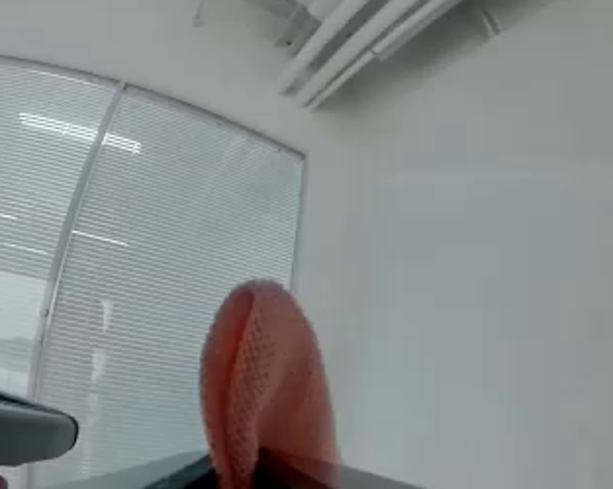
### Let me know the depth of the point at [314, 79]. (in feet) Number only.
6.0

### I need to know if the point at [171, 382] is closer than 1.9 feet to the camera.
Nope

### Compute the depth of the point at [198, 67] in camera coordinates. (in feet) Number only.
5.2

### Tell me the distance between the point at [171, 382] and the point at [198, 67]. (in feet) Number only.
5.7

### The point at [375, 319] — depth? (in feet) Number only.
4.5

